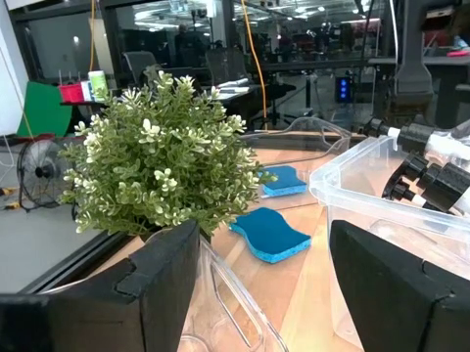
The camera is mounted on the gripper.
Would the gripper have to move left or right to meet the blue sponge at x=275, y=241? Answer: right
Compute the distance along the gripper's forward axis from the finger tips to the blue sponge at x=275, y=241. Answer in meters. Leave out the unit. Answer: 0.259
